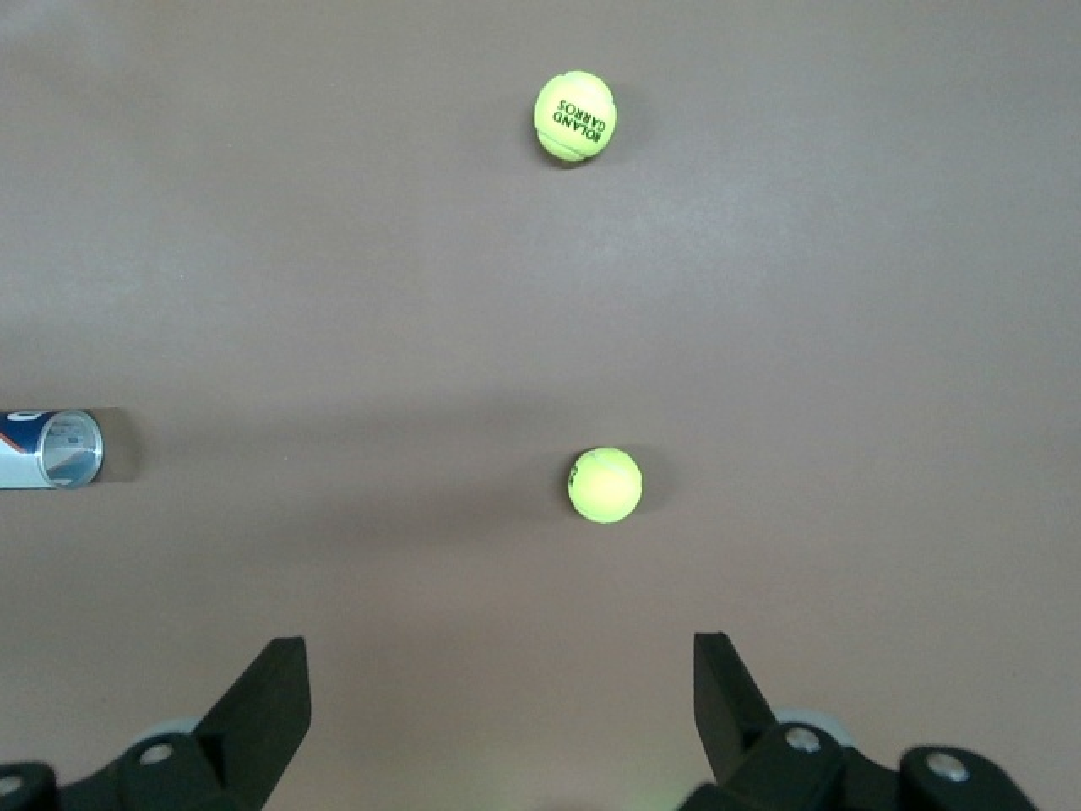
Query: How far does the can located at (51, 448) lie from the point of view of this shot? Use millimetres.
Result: It's about 575 mm away.
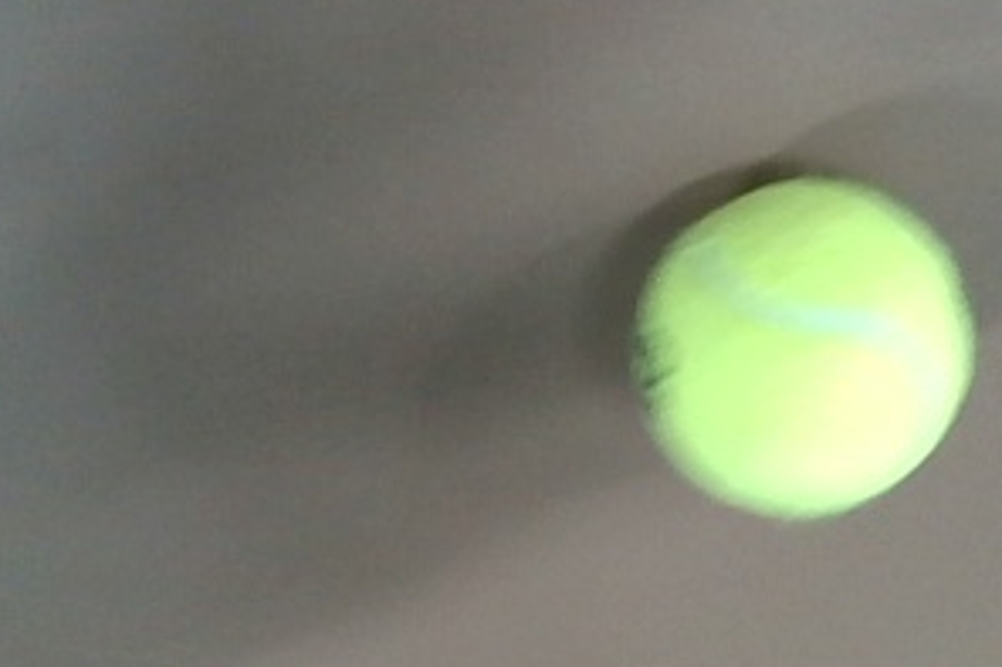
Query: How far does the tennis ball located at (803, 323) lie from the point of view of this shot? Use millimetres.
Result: It's about 252 mm away.
